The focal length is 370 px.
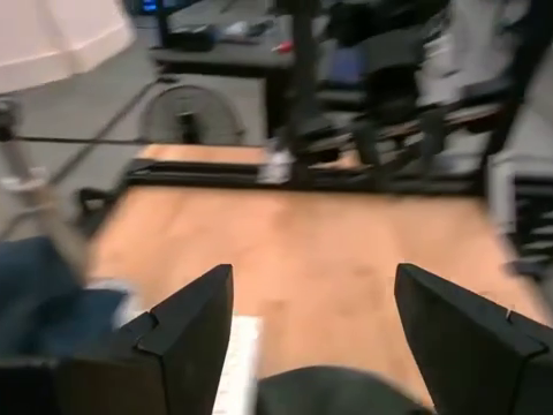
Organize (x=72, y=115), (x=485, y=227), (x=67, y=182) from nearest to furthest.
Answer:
(x=485, y=227), (x=67, y=182), (x=72, y=115)

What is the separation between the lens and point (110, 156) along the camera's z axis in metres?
2.595

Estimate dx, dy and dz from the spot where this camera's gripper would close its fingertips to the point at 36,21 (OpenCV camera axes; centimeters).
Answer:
(-15.3, -13.0, 11.0)

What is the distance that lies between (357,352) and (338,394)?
0.252 ft

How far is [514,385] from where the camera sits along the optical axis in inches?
2.33

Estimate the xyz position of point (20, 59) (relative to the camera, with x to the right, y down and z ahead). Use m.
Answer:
(-0.151, -0.087, 0.218)

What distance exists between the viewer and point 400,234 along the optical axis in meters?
0.678

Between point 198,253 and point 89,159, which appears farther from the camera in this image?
point 89,159

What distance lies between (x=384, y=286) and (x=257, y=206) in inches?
11.53

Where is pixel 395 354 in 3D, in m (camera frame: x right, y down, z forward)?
(0.155, 0.192, 0.482)

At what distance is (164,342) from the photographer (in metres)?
0.062

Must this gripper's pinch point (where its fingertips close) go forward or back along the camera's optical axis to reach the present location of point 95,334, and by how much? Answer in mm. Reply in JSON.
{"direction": "forward", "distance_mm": 236}

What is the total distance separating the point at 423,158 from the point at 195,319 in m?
0.311

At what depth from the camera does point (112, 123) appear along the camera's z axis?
298.6cm

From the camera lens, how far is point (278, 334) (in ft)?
1.664

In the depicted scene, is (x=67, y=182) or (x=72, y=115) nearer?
(x=67, y=182)

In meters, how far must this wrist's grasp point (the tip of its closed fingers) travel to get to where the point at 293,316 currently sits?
0.444

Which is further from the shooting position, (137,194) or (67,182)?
(67,182)

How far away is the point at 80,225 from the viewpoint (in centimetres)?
69.2

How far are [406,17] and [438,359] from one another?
1.139 ft

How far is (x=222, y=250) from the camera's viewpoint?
643 millimetres

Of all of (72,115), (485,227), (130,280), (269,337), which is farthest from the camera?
(72,115)

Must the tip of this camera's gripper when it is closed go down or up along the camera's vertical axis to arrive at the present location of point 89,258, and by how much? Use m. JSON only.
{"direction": "down", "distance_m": 0.041}

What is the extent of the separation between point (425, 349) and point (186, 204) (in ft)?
2.301

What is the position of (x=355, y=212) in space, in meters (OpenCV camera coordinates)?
(0.155, 0.010, 0.734)

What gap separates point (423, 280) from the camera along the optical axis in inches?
3.56

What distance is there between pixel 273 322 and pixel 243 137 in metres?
1.917
